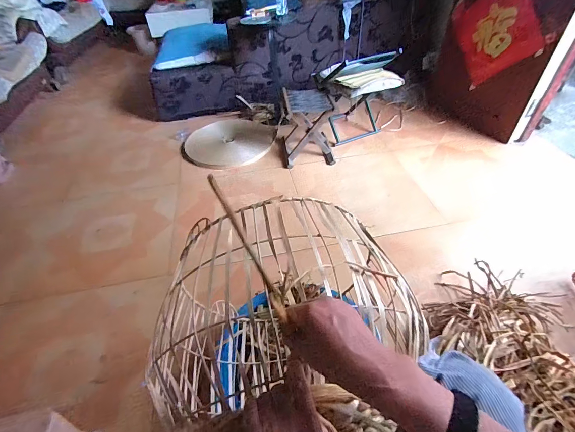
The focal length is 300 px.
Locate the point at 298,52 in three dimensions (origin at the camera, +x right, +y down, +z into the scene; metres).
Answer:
(0.068, -1.025, 1.915)

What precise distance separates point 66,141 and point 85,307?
1334mm

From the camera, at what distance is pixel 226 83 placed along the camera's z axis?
6.434ft

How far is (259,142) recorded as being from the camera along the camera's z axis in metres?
1.795

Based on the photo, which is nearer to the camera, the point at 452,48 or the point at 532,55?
the point at 532,55

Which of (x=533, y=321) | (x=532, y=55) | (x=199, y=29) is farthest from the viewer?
(x=199, y=29)

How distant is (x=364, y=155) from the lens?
1.663 m

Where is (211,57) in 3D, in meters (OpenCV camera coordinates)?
(-0.483, -1.003, 1.927)

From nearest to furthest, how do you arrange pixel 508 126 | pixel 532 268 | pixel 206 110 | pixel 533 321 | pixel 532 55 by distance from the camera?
pixel 533 321
pixel 532 268
pixel 532 55
pixel 508 126
pixel 206 110

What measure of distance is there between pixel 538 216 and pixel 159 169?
183.2 centimetres

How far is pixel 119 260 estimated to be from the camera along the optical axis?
1.302m

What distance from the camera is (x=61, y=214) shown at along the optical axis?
1.472m

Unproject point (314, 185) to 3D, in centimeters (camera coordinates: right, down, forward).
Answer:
(13.9, -15.4, 156.9)

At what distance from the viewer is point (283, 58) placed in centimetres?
190.7

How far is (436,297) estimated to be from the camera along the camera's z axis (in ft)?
3.439

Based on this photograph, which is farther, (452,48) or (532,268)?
(452,48)

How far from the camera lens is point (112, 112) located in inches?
87.76

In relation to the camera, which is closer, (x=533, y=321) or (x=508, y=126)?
(x=533, y=321)

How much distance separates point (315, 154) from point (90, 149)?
136.5 cm

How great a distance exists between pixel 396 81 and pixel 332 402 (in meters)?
1.522

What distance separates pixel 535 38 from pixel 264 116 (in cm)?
144.0

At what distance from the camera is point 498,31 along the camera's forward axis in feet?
5.134

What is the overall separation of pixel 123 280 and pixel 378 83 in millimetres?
1442
